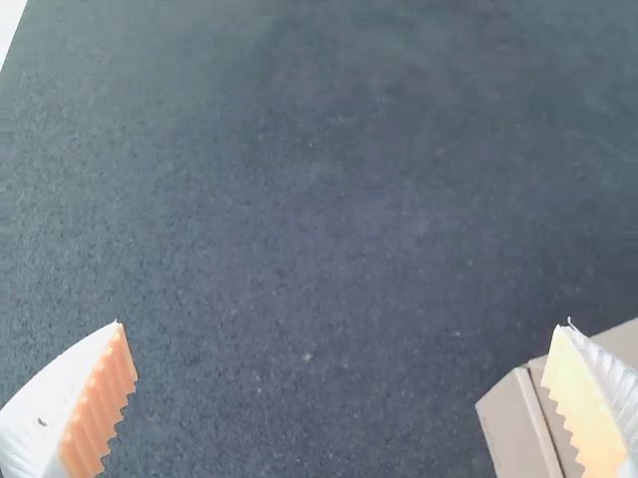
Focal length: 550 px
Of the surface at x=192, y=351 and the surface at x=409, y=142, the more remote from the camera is the surface at x=409, y=142.
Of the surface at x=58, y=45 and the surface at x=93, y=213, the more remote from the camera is the surface at x=58, y=45.
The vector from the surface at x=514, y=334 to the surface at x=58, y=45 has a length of 51.7cm.
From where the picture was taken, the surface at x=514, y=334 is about 33.4cm away.
